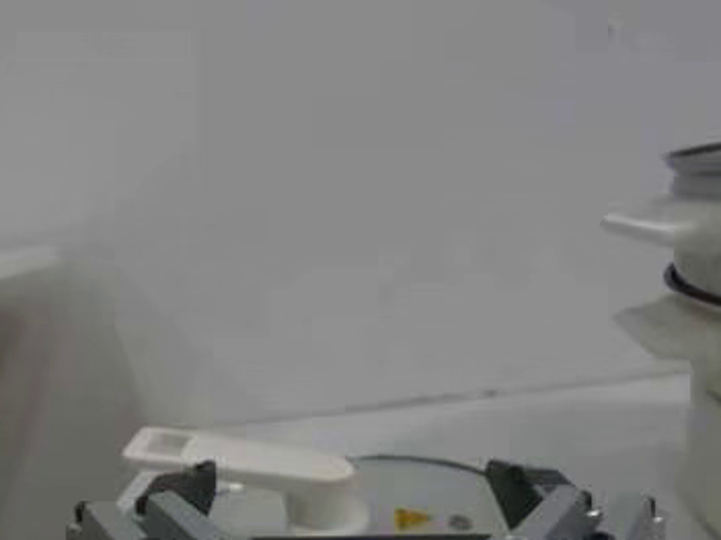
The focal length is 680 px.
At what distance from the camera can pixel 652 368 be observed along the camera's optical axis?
0.666m

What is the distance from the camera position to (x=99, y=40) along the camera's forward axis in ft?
2.088

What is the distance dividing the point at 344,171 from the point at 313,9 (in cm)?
14.7

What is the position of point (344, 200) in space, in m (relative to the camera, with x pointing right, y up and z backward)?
(-0.017, 0.066, -0.653)

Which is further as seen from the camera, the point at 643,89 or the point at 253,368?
the point at 253,368

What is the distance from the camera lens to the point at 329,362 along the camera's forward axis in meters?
0.680

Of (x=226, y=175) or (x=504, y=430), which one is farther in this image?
(x=226, y=175)

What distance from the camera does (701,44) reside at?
61.8 cm

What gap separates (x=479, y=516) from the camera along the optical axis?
45.0 cm

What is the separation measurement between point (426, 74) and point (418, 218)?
13.0 cm

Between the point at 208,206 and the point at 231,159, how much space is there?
51mm

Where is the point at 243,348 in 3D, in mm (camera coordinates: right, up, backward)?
(-120, -80, -681)

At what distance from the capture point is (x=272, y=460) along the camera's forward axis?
40.4cm

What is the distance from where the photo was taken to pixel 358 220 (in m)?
0.655

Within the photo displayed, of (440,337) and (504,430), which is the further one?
(440,337)

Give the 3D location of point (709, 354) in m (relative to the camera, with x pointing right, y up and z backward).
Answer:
(0.173, -0.042, -0.342)

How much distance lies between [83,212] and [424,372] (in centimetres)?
37.7

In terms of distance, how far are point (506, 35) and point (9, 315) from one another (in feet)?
1.843

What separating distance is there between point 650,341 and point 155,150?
1.571ft

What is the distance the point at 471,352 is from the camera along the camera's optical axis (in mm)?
673

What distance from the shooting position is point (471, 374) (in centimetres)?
67.7
